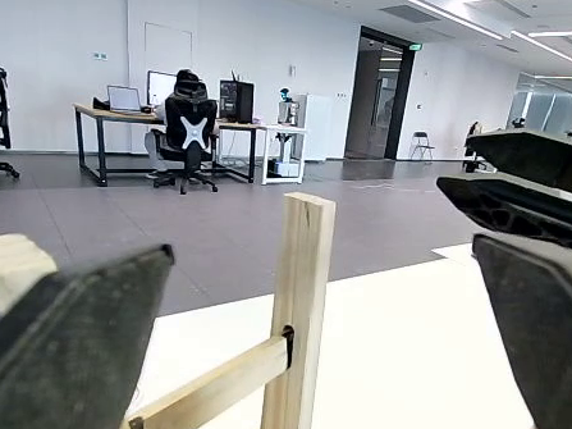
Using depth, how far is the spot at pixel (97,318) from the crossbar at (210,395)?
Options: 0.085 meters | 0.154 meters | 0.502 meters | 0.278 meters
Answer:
0.154 meters
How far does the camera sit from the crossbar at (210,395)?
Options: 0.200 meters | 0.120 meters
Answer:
0.200 meters
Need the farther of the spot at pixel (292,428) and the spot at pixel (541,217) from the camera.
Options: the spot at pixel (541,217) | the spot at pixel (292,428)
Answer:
the spot at pixel (292,428)
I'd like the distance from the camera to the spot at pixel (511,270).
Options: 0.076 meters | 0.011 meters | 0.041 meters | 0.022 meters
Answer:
0.076 meters
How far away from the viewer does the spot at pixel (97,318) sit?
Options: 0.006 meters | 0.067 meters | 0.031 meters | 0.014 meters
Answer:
0.067 meters
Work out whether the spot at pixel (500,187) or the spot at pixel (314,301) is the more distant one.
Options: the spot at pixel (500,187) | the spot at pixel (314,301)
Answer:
the spot at pixel (314,301)
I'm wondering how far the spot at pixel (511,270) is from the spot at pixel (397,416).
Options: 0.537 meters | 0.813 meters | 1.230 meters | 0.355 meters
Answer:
0.355 meters
